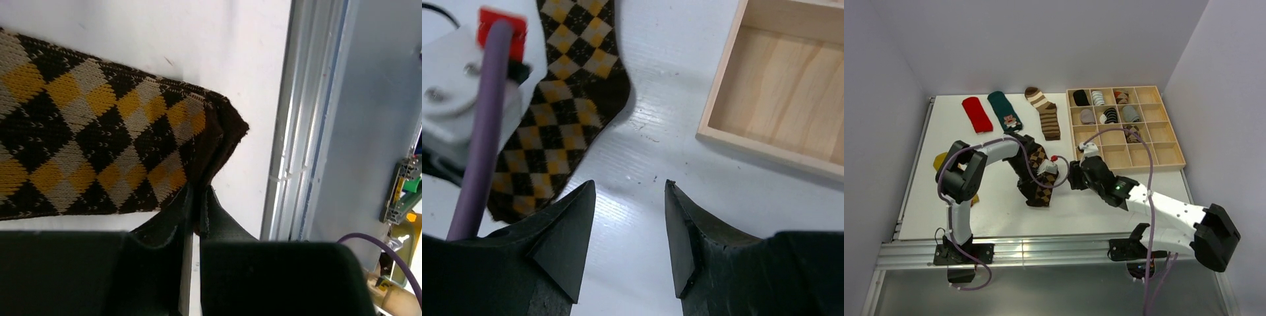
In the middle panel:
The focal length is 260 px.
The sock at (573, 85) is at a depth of 26.2 cm.
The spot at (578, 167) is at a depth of 26.5 cm.
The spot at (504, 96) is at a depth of 11.1 cm.
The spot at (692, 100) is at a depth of 24.4 cm.
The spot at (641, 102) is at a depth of 25.3 cm.
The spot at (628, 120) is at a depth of 25.6 cm.
